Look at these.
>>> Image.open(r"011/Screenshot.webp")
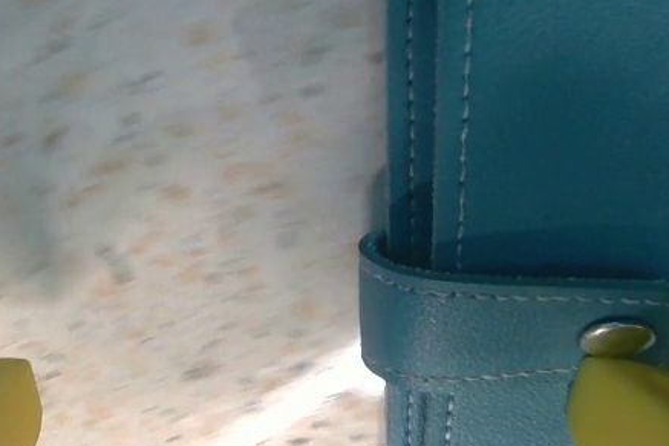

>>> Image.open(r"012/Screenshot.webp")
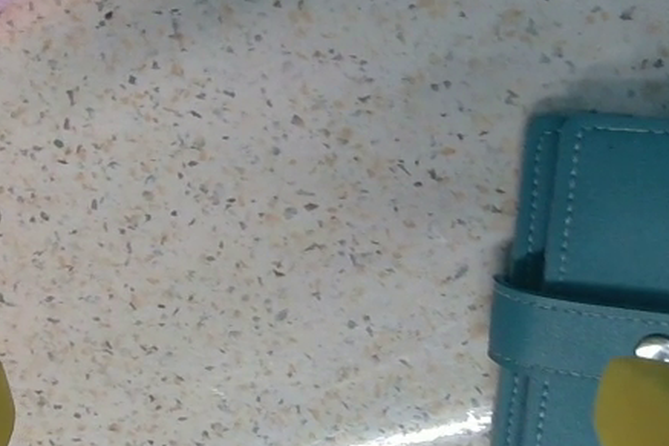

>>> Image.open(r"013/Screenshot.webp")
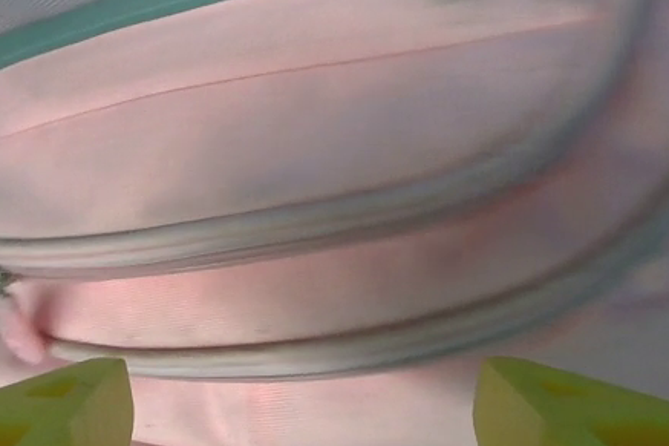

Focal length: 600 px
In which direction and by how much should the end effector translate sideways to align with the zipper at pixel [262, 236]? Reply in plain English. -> Measured sideways from the fingers, the position of the zipper at pixel [262, 236] is 0.8 cm left.
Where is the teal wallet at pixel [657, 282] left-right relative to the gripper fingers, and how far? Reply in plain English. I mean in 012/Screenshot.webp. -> With respect to the gripper tips, the lateral displacement of the teal wallet at pixel [657, 282] is 8.3 cm right.
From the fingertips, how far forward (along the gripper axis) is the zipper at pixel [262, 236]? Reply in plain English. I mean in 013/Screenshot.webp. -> Measured along the approach axis, the fingertips are short of the zipper at pixel [262, 236] by 4.3 cm.
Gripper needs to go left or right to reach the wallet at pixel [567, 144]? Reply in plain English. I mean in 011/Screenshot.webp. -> To center on the wallet at pixel [567, 144], the arm must translate right.
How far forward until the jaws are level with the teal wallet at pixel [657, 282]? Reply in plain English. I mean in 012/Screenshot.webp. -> The approach-axis offset between the TCP and the teal wallet at pixel [657, 282] is 4.4 cm.
